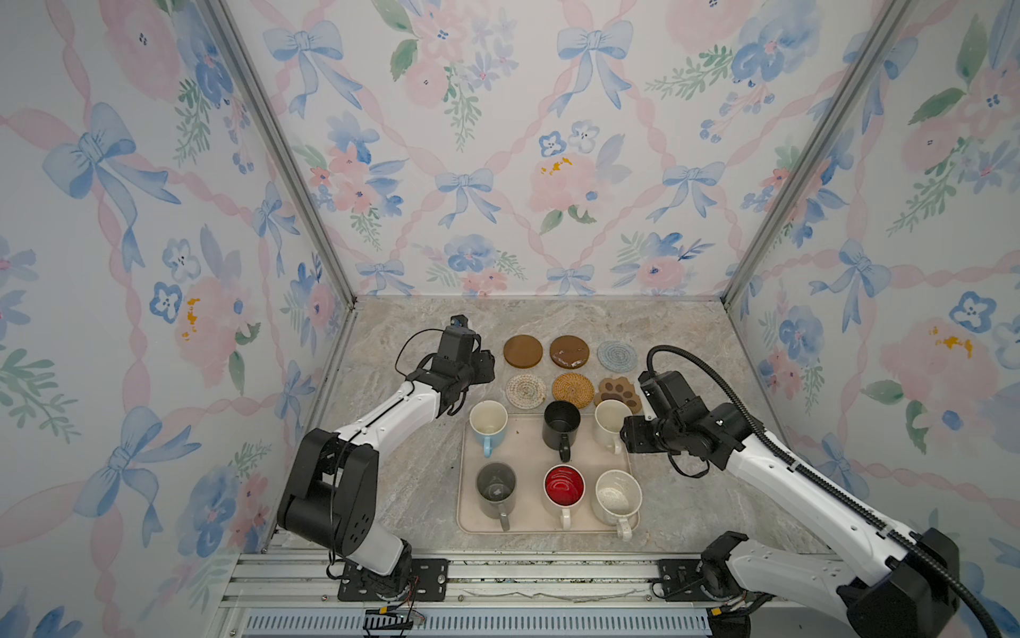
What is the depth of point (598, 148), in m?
0.919
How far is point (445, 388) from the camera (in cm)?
64.4
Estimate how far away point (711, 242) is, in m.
1.119
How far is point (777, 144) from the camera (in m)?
0.905
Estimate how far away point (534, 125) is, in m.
0.880
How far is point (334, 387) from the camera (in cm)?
104.0
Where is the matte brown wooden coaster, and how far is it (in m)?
(523, 351), 1.104 m
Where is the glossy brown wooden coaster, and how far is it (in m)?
(569, 352), 1.096 m
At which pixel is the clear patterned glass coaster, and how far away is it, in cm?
(526, 391), 101.3 cm
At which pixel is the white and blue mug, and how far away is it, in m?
(489, 419), 0.879 m
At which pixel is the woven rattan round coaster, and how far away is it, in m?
(576, 388), 1.027 m
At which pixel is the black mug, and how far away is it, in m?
(560, 419), 0.929 m
